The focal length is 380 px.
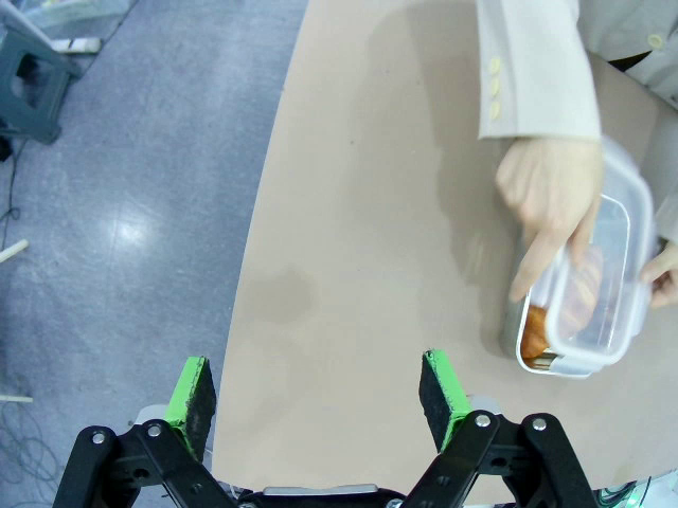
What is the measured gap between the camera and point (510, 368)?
38.0 cm

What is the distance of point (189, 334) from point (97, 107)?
0.893m

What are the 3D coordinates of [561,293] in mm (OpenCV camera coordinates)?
(205, 32, 314)

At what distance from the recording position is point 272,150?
35.0 centimetres

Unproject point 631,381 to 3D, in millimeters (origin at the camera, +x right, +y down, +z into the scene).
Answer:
(399, 167, 398)

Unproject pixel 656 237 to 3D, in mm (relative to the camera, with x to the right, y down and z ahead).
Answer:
(356, -24, 328)

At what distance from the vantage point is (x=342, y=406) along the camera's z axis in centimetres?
36.6

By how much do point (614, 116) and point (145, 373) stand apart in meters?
1.418

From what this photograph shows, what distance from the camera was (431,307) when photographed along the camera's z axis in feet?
1.212

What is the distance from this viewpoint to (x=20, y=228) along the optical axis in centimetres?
114.1

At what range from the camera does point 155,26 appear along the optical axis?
1136 mm

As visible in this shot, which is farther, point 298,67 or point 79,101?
point 79,101

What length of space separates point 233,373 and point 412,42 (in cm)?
38.3

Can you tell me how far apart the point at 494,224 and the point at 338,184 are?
164 millimetres

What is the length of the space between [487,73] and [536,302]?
0.672 ft

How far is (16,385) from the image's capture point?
1.163 metres

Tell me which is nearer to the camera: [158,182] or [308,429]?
[308,429]

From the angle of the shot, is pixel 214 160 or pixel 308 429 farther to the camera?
pixel 214 160

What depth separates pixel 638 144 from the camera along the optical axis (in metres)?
0.387

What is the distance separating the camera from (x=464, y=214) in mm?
368

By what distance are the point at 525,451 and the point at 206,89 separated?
4.367 ft
